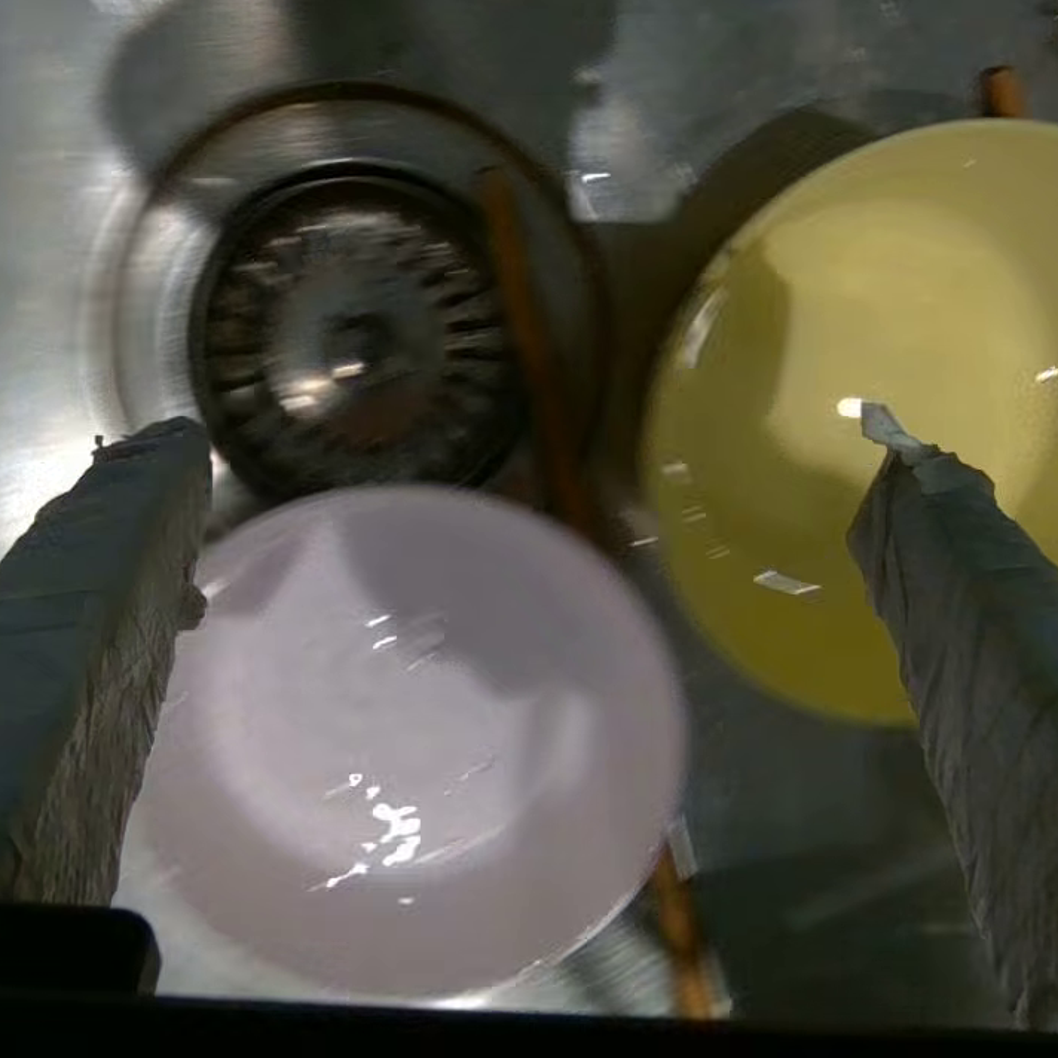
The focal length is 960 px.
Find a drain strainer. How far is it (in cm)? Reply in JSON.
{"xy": [348, 349], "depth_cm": 22.0}
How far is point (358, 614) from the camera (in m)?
0.196
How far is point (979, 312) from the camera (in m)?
0.218
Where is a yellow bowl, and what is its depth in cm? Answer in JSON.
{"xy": [982, 280], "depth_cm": 21.4}
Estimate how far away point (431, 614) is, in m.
0.200
